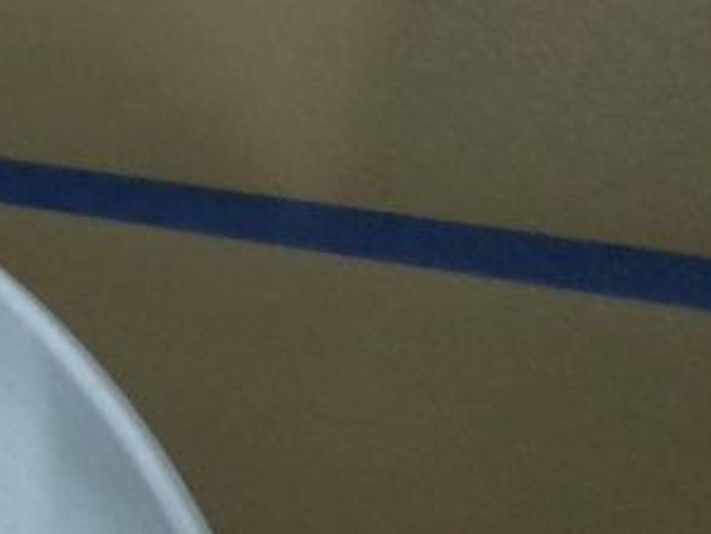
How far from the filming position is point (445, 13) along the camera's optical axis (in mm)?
232

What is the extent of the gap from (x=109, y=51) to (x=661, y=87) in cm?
11.4

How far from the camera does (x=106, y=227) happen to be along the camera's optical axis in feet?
0.786

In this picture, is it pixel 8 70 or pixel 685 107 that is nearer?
pixel 685 107

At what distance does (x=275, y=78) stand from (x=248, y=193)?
0.025m

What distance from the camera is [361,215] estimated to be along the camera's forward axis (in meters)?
0.232

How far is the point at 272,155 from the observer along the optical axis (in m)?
0.235

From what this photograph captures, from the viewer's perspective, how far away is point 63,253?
0.240 metres

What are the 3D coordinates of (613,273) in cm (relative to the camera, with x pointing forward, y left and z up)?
(22.4, -4.9, -0.1)

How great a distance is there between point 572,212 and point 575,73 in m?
0.027

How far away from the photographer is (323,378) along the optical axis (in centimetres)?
23.1

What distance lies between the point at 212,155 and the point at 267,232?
0.021 metres

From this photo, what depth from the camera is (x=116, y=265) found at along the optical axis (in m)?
0.238

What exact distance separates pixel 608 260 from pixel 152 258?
0.306 ft

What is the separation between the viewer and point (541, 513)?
0.733 feet

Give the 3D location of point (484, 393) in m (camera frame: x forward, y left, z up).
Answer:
(0.227, -0.025, -0.025)

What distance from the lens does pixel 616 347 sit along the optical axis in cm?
22.4

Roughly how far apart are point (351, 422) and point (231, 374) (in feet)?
0.090

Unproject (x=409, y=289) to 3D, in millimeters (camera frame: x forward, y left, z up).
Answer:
(230, -11, -5)
